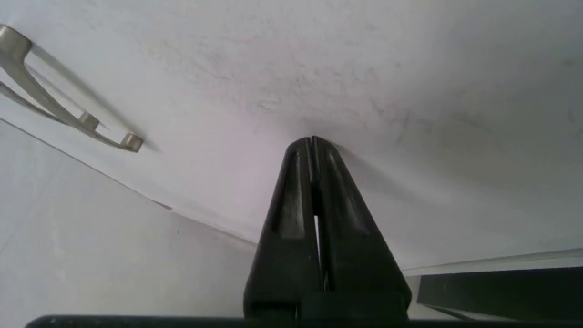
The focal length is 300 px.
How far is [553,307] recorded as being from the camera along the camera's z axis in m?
0.393

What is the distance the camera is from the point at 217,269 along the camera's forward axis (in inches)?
35.66

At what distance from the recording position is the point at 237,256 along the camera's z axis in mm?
917

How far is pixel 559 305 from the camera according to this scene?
383mm

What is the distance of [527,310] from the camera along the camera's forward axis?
435 millimetres

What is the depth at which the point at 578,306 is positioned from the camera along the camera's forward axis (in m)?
0.356
